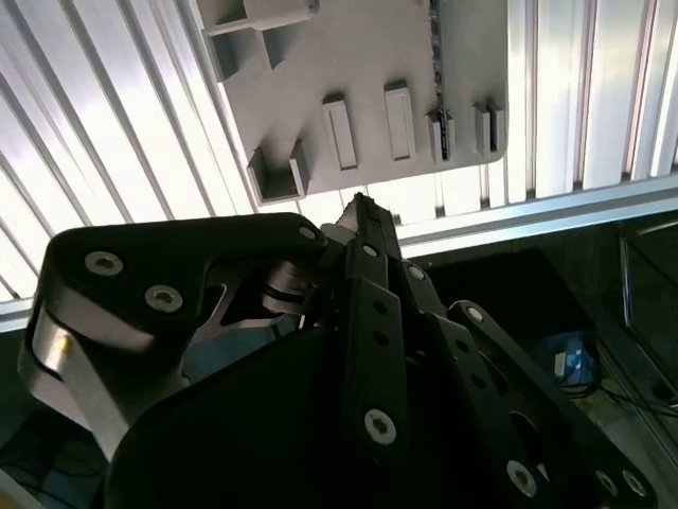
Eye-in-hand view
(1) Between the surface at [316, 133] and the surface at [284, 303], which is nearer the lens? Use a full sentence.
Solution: Looking at the surface at [284, 303] and the surface at [316, 133], the camera sits closer to the surface at [284, 303].
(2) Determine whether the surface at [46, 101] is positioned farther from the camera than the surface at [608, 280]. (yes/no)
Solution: no
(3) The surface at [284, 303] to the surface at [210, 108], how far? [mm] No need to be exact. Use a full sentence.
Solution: A string stretched from the surface at [284, 303] to the surface at [210, 108] would measure 262 millimeters.
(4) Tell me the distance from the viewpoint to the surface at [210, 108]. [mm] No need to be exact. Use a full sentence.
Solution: Along the camera's viewing axis, the surface at [210, 108] is 328 millimeters out.
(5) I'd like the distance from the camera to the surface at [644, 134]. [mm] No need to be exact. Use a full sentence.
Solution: The camera sees the surface at [644, 134] at a depth of 333 millimeters.
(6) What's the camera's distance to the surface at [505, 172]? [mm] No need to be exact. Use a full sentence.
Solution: The range from the camera to the surface at [505, 172] is 354 millimeters.
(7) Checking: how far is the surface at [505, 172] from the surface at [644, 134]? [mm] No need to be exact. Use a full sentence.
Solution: The distance separating the surface at [505, 172] and the surface at [644, 134] is roughly 110 millimeters.
